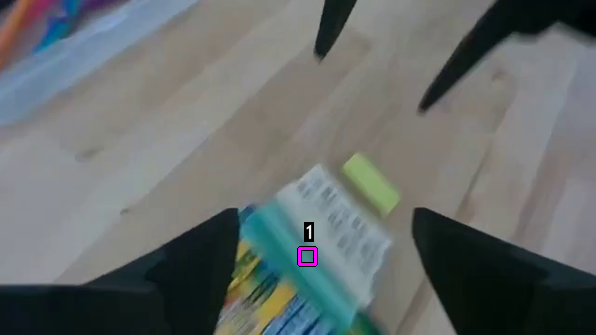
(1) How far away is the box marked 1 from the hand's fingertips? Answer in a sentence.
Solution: It measures 2 inches.
